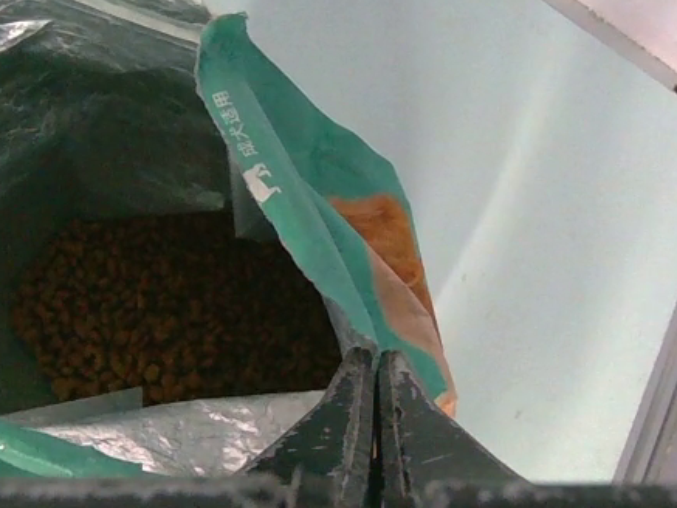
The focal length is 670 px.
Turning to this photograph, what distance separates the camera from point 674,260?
576 mm

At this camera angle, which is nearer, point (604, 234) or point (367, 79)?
point (367, 79)

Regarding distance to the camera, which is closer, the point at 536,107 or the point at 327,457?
the point at 327,457

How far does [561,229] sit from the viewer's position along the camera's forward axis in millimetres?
548

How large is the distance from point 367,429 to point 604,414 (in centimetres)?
50.7

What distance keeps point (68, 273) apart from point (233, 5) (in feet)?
0.737

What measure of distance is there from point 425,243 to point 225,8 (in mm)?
226

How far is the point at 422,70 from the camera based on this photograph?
530mm

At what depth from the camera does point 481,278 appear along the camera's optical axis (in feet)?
1.717

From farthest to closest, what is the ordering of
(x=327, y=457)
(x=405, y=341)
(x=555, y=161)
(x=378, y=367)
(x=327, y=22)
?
(x=555, y=161), (x=327, y=22), (x=405, y=341), (x=378, y=367), (x=327, y=457)

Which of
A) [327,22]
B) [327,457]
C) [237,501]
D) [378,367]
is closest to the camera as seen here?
[237,501]

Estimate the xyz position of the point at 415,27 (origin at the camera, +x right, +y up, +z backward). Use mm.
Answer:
(62, 180, -533)

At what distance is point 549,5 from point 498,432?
0.363 meters

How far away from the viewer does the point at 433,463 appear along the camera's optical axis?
0.266 feet

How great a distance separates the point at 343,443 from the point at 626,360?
52.7 cm

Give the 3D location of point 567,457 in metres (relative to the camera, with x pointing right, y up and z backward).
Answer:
(0.188, -0.167, -0.528)

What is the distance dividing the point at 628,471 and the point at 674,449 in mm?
72

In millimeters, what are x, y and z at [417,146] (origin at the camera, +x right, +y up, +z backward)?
(62, 84, -522)

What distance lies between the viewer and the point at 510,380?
0.521 m

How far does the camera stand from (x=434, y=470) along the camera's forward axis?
0.261ft

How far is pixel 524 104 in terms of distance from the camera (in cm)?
55.1

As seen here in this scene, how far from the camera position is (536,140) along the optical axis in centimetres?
55.1

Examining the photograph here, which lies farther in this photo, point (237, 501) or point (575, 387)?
point (575, 387)
